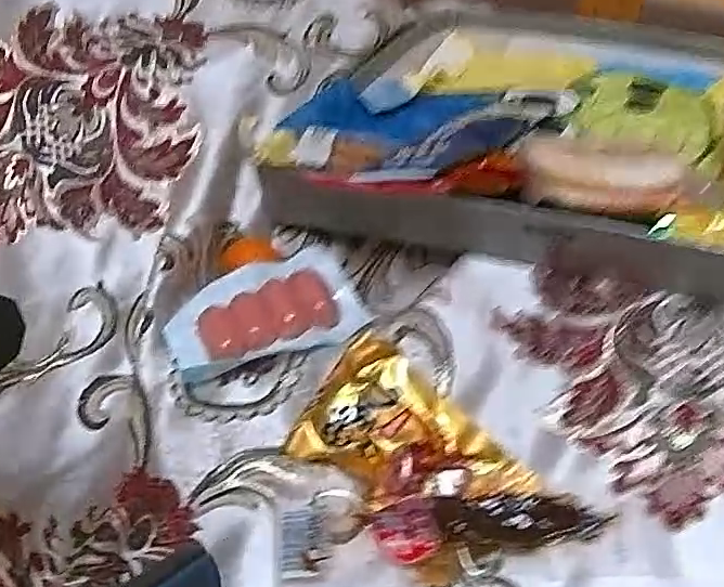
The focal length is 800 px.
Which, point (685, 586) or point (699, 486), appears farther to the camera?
point (699, 486)

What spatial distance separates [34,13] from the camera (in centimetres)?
44.3

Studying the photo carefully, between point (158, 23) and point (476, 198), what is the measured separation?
25.0 cm

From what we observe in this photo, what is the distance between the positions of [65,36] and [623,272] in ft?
1.14

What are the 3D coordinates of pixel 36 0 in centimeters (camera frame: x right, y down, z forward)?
(-20.9, -18.5, 45.4)

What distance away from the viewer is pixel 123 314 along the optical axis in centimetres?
38.0

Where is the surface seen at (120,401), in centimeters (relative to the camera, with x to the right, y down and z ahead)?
(-10.8, 4.6, 34.4)

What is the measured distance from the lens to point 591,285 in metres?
0.36

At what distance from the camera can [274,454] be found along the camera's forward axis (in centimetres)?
31.8

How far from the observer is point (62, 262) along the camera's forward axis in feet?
1.26

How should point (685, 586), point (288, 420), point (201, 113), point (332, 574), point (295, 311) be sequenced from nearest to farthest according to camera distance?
point (685, 586) → point (332, 574) → point (288, 420) → point (295, 311) → point (201, 113)

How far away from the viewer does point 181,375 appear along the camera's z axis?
0.35 m

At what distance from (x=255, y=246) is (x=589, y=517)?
20.9 centimetres

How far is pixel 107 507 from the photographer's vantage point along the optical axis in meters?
0.30

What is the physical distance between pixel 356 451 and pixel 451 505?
4.4cm

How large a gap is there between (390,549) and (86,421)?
0.15 meters

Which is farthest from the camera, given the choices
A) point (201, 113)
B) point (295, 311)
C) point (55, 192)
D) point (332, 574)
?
point (201, 113)

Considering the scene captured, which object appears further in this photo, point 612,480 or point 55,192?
point 55,192

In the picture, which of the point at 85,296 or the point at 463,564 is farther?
the point at 85,296

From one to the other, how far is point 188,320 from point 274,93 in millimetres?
172

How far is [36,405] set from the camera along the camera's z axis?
340 millimetres

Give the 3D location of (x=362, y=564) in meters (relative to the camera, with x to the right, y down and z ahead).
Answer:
(-0.001, 0.098, 0.281)

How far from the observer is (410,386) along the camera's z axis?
0.33m
